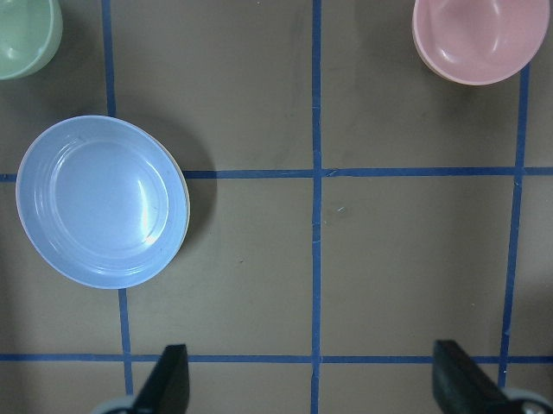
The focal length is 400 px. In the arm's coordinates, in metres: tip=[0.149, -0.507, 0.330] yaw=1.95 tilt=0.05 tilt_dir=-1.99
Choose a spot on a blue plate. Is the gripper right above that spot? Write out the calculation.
Blue plate: pixel (102, 193)
Where the gripper would land: (298, 233)
Offset right in the picture ≈ -0.237 m
Offset up in the picture ≈ 0.054 m
Picture right, in the arm's axes = (cos(yaw), sin(yaw)) = (cos(1.95), sin(1.95)) = (-0.370, 0.929)
Picture up, in the arm's axes = (-sin(yaw), cos(yaw)) = (-0.929, -0.370)
Move = offset right · picture right + offset up · picture up = -0.237 · (-0.370, 0.929) + 0.054 · (-0.929, -0.370) = (0.038, -0.240) m
Goal = tip + move = (0.149, -0.507) + (0.038, -0.240) = (0.187, -0.747) m
Distance to move = √(0.038² + (-0.240)²) = 0.243 m
Lined up (within 0.02 m)? 0.243 ≥ 0.02, so no
